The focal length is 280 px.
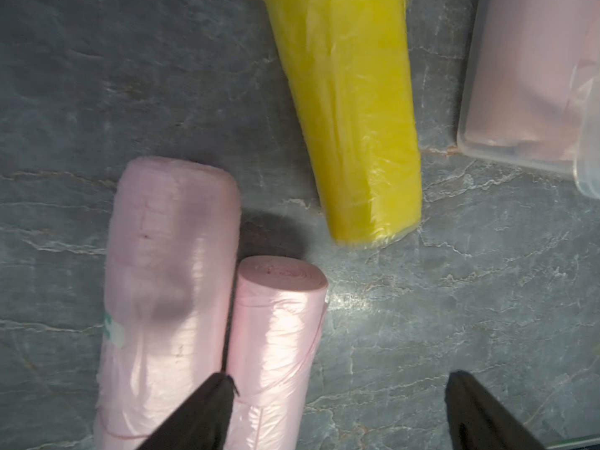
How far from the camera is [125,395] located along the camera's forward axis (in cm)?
12.3

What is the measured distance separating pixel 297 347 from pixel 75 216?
0.12 meters

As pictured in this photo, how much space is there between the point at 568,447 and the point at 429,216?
1.294 feet

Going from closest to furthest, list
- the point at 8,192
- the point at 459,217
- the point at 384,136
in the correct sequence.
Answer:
the point at 384,136 < the point at 8,192 < the point at 459,217

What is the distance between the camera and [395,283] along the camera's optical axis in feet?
0.64

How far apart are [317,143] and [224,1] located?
75mm

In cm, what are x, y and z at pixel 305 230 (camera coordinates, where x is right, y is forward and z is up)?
(0.5, 17.0, -0.3)

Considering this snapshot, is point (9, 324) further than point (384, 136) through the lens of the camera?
Yes

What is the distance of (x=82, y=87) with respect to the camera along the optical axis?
133 mm

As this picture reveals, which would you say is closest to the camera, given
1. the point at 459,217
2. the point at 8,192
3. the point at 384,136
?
the point at 384,136

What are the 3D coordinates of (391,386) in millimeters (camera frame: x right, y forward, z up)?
(75, 218, -122)

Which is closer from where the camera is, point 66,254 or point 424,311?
point 66,254

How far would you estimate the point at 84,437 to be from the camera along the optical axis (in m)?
0.17

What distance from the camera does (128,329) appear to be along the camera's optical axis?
118 mm

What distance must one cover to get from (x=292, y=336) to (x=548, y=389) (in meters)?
0.33

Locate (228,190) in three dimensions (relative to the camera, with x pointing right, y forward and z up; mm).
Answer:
(-29, 123, 13)

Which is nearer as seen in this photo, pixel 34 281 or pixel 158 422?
pixel 158 422

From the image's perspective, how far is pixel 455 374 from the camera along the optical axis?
0.09 m

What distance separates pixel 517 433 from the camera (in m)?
0.06

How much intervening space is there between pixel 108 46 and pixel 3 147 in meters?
0.06

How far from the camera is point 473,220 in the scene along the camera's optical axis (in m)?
0.20

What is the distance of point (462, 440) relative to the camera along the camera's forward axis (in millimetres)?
79

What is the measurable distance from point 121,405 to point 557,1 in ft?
0.83
